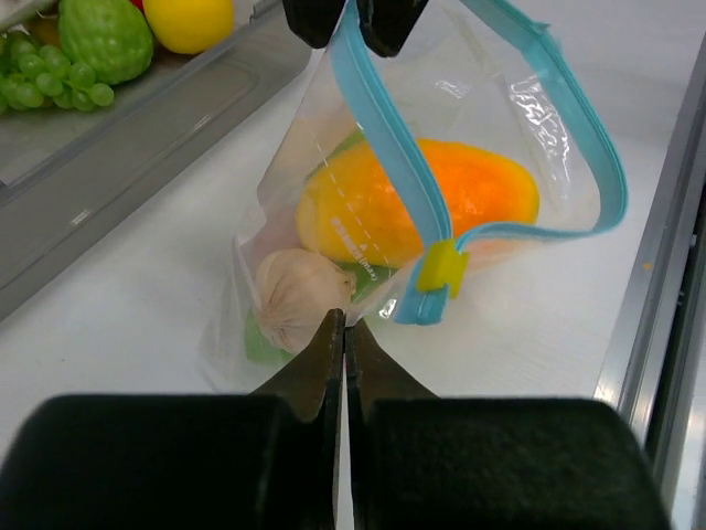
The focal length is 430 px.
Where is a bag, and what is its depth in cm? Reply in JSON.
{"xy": [442, 159], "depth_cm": 19.2}
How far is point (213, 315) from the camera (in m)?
0.266
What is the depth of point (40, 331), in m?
0.263
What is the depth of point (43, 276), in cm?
27.7
